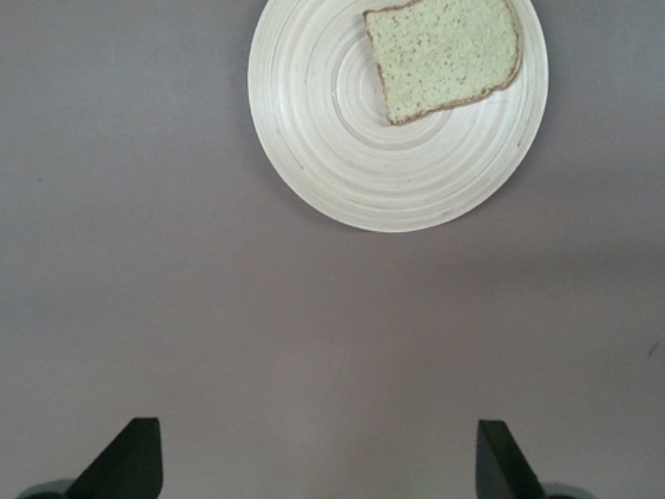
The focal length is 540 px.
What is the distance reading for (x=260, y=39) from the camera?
55.0cm

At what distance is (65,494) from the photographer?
0.388 ft

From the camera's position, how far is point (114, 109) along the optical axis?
23.92 inches

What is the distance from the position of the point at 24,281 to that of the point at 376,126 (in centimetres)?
46.7

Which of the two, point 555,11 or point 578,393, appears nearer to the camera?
point 555,11

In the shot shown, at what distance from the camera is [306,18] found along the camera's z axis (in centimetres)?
54.9

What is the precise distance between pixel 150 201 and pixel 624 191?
53.6cm

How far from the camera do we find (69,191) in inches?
24.95

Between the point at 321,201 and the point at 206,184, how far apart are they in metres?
0.138

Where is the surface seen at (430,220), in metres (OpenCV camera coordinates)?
(0.108, -0.032, 0.582)

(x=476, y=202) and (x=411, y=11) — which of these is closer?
(x=411, y=11)

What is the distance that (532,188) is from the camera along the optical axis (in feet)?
1.933

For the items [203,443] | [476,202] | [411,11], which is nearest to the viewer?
[411,11]

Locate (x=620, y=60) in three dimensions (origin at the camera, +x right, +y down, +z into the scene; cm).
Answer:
(30.3, -20.0, 54.9)

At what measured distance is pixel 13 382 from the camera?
2.301ft

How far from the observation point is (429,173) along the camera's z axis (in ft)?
1.901

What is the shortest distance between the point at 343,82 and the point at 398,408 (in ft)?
1.290

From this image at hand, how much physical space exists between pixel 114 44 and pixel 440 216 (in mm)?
402

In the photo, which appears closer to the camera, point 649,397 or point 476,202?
point 476,202

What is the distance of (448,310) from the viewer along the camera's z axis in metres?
0.628

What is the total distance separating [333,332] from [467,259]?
18.1cm

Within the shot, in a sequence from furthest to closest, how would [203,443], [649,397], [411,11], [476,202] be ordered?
[203,443] > [649,397] > [476,202] > [411,11]

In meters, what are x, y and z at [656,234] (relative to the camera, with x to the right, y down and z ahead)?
(0.363, -0.017, 0.584)
